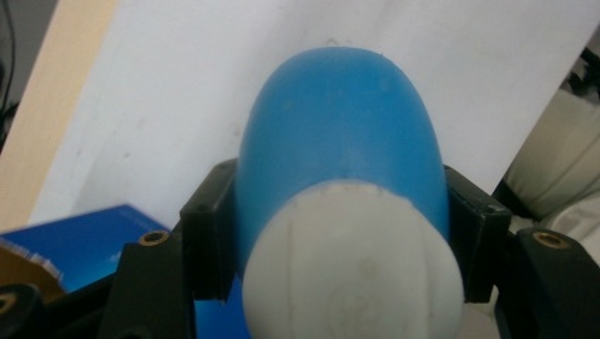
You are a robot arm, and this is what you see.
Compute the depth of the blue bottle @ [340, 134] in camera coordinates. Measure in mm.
74 millimetres

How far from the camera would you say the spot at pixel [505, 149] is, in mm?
338 millimetres

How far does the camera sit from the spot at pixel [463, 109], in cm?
33.9 centimetres

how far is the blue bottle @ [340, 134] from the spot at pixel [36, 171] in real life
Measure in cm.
51.8 centimetres

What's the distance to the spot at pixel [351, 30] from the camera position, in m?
0.345 metres

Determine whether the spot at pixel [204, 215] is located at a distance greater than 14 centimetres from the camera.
no

